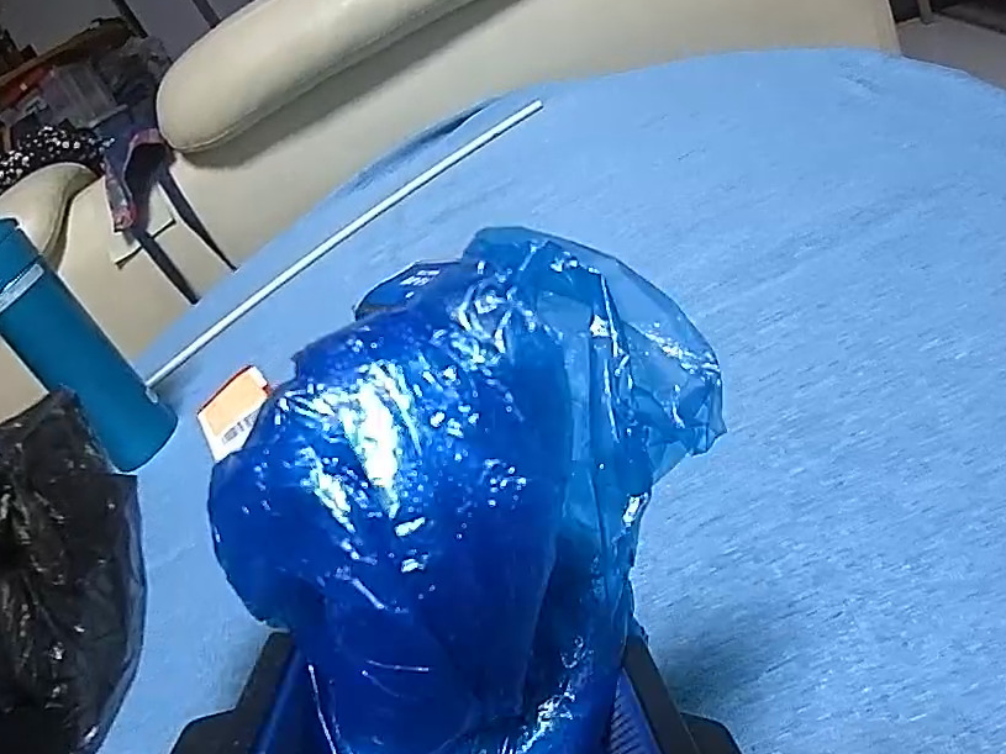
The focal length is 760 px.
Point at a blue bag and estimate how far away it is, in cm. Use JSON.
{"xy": [430, 506], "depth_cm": 8.4}
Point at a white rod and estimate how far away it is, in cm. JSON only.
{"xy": [526, 111], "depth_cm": 73.6}
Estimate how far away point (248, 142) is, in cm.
82.3
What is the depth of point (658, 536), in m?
0.265
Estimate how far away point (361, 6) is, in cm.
70.4
